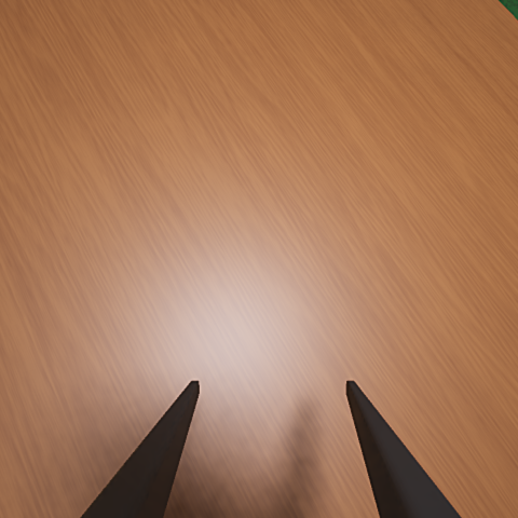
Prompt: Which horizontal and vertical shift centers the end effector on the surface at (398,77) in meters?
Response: The move is 0.132 meters right and 0.195 meters up.

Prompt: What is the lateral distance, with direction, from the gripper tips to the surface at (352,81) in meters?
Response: Should be 0.079 meters right.

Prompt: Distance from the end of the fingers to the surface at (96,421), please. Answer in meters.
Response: Around 0.104 meters to the surface at (96,421).

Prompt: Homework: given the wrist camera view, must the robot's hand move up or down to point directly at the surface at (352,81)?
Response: Up, toward the surface at (352,81).

